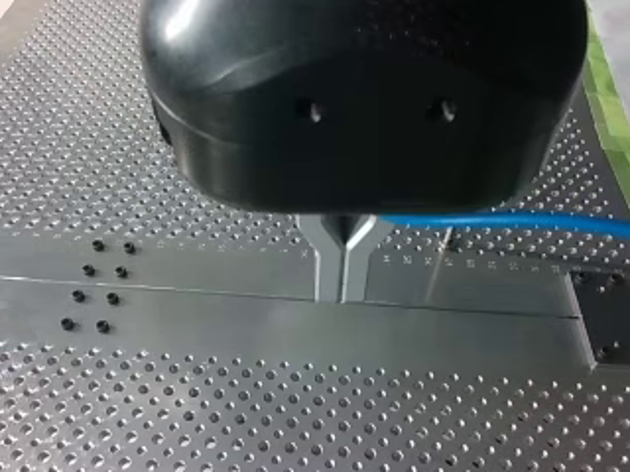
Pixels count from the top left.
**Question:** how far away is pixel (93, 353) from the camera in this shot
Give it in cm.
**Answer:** 49.4cm

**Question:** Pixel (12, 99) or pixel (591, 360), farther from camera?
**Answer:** pixel (12, 99)

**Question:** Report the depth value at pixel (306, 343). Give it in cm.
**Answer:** 50.8cm

